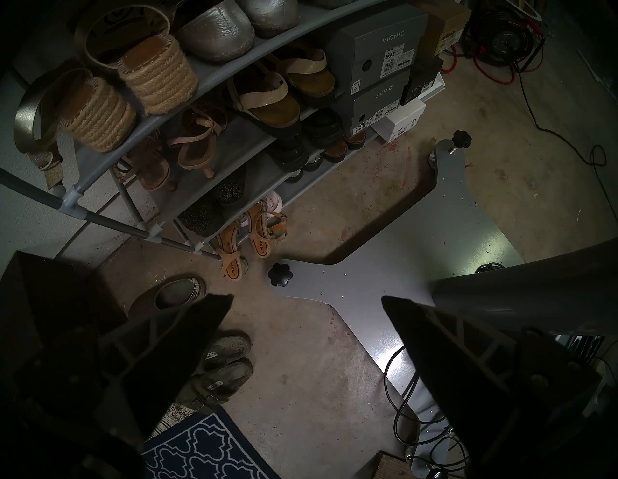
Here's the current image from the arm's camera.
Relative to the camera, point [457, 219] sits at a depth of sixty-five centimetres.
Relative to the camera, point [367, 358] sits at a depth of sixty-six centimetres.
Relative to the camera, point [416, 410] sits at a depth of fifty-three centimetres.
